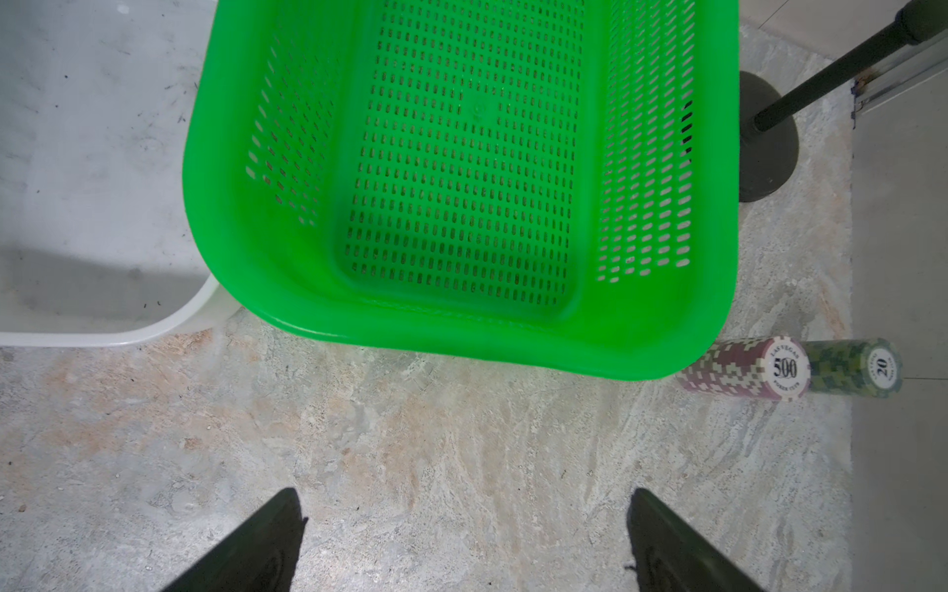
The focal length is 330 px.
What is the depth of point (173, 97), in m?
0.224
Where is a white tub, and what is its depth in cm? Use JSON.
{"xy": [77, 153], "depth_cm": 21.1}
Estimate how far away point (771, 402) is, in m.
0.293
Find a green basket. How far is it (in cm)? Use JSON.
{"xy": [512, 338], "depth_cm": 15.6}
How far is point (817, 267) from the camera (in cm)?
32.0
